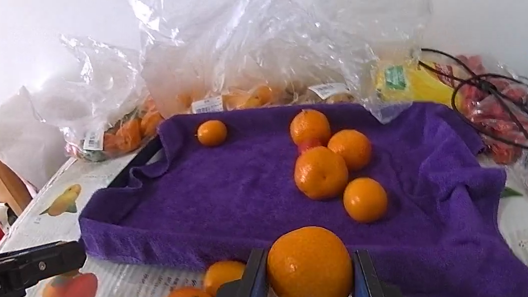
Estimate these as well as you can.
- With respect to the picture, does the oval orange fruit seen at (310, 273) head down or up to reach the small orange fruit seen at (319, 174)?
- up
- Is the small orange fruit seen at (319, 174) narrow enough for fingers limited to a 80 mm opening?
- yep
- If someone dragged the small orange fruit seen at (319, 174) to the oval orange fruit seen at (310, 273), would that drag bring the object closer to the camera or farther from it?
- closer
